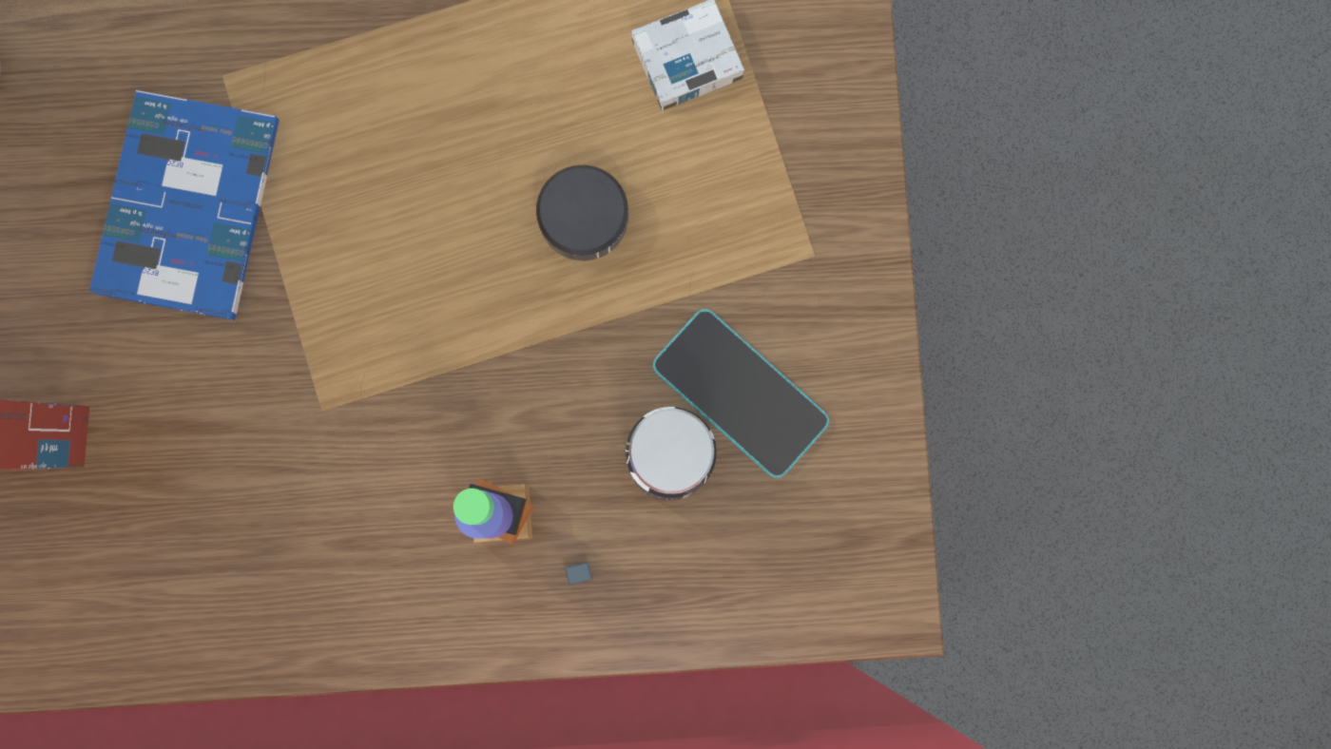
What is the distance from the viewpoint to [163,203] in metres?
1.365

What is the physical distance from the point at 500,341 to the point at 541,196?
0.461ft

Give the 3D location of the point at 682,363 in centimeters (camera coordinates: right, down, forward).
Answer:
(1.5, -1.0, 136.1)

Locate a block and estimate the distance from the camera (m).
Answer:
[578,573], 1.326 m

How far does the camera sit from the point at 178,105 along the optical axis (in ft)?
4.513

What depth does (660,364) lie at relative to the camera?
4.465 feet

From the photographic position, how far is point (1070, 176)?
7.295ft

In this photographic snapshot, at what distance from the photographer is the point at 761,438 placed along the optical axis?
53.32 inches

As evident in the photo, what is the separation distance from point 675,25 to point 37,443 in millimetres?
670

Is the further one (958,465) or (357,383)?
(958,465)

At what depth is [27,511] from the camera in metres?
1.347

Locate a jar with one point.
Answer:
(670, 453)

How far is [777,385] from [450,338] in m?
0.307

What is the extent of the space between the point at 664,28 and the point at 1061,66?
3.511 feet

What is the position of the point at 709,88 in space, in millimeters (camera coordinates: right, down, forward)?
(42, -270, 1386)

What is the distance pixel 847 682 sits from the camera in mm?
1825

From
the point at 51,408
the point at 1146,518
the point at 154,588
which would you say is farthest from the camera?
the point at 1146,518

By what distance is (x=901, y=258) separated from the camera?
1383 millimetres

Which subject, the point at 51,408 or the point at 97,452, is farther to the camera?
the point at 97,452
